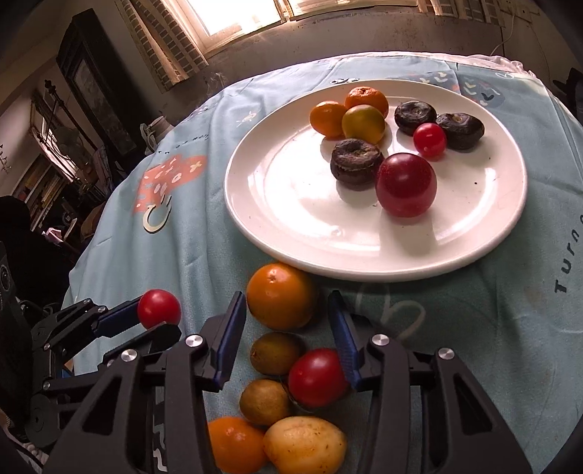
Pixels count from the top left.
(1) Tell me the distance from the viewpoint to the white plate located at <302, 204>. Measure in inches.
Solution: 7
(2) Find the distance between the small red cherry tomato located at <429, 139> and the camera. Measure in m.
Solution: 0.14
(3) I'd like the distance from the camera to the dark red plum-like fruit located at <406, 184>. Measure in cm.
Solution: 11
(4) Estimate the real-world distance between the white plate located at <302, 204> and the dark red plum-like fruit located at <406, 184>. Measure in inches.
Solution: 3
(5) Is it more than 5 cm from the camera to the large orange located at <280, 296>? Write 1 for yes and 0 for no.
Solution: 1
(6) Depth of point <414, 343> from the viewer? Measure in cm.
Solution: 10
